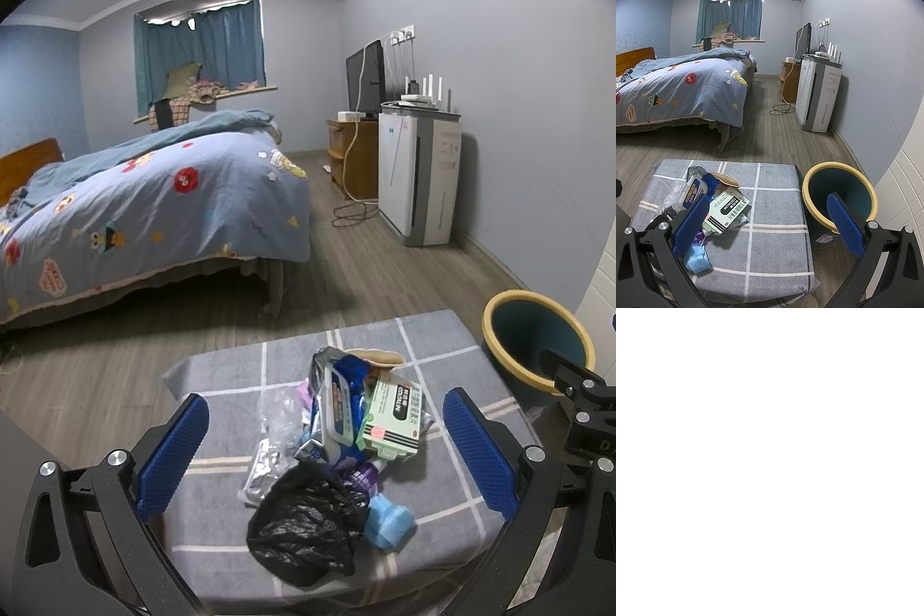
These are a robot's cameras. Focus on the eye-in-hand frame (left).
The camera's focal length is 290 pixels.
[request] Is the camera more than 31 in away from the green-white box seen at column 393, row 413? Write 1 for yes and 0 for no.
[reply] 0
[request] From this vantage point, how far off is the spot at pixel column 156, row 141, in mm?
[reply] 842
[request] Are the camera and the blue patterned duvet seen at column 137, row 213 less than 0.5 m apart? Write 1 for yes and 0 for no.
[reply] 0
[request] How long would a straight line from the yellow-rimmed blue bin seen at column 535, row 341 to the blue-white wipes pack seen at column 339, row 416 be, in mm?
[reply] 537
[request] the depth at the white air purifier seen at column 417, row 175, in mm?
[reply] 997
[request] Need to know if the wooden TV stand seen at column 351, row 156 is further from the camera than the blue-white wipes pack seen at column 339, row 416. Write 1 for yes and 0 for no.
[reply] 1
